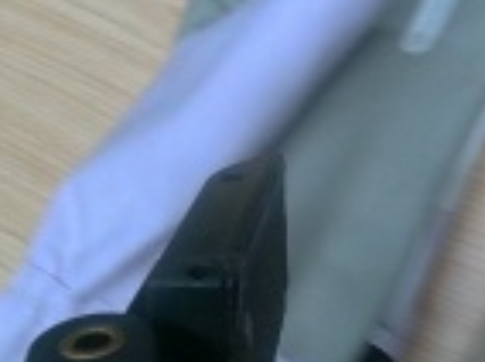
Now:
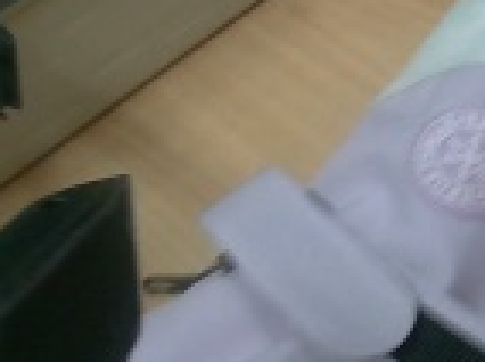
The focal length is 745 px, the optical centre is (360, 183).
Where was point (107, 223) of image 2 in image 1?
on the gripper
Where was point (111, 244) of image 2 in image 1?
on the gripper
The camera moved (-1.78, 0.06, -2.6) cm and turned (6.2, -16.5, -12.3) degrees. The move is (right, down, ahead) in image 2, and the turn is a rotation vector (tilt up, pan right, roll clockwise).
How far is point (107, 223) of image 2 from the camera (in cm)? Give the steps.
In image 1: it moves with the camera, so can't triangulate
Estimated depth: about 8.3 cm
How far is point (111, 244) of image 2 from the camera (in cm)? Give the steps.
In image 1: it moves with the camera, so can't triangulate
Estimated depth: about 8.3 cm
